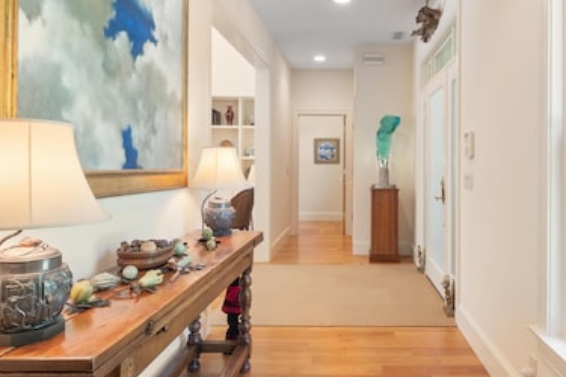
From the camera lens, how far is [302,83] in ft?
23.1

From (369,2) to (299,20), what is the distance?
0.88 meters

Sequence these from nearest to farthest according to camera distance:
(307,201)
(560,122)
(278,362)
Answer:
(560,122)
(278,362)
(307,201)

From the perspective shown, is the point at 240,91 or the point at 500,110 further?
the point at 240,91

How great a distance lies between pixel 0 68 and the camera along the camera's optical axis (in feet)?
4.02

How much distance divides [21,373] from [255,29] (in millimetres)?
3879

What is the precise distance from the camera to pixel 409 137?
547cm

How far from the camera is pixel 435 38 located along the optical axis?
3.94 m

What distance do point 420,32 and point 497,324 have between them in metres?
2.77

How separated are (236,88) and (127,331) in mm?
5627

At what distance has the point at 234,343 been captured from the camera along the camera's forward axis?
103 inches

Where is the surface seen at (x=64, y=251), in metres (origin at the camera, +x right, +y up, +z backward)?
(-0.73, -0.21, -1.55)

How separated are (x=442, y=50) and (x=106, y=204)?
333 centimetres

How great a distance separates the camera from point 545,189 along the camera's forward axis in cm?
163

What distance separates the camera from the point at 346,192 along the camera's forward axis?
7.42 m

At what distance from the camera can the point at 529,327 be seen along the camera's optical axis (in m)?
1.78

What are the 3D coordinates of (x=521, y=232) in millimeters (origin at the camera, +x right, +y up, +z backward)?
(1128, -208, -1927)

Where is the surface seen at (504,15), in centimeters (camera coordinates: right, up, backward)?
(116, 90, -209)

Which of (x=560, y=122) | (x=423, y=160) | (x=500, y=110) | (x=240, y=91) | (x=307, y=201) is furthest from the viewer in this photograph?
(x=307, y=201)

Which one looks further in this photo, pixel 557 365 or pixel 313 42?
pixel 313 42

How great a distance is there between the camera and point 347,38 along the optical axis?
508cm

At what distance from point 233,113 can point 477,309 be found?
4.82 m

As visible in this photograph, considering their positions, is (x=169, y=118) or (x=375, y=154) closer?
(x=169, y=118)
